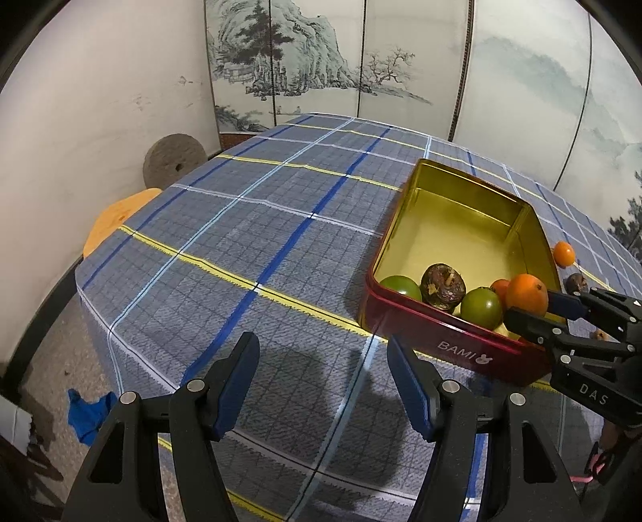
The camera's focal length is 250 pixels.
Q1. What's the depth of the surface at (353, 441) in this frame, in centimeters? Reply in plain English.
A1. That's 12 centimeters.

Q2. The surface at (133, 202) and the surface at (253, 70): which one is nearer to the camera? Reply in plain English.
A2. Closer: the surface at (133, 202)

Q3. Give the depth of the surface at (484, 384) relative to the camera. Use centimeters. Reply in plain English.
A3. I'd say 14 centimeters.

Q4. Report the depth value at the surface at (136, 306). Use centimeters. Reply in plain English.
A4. 18 centimeters.

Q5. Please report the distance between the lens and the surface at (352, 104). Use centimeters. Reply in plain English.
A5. Depth: 99 centimeters.

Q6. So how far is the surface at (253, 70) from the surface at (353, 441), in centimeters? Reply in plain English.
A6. Roughly 156 centimeters in a straight line.

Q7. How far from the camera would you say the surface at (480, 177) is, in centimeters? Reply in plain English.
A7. It's about 38 centimeters away.

